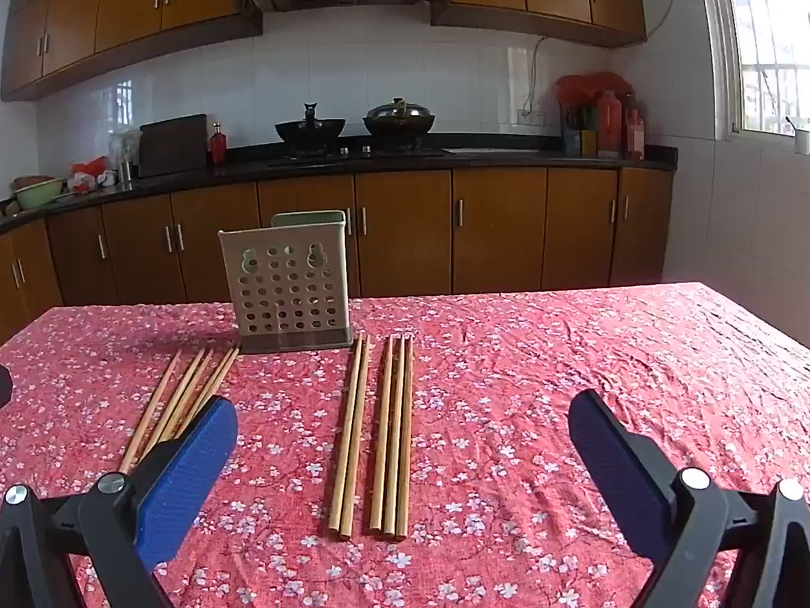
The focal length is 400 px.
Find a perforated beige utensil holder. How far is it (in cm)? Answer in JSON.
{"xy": [287, 271], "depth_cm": 40.4}
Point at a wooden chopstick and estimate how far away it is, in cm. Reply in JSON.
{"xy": [158, 394], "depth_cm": 34.0}
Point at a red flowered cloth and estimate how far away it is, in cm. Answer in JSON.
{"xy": [514, 575], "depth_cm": 18.2}
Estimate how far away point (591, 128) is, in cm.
186.6
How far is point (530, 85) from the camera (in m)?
1.961
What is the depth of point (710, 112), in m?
1.300
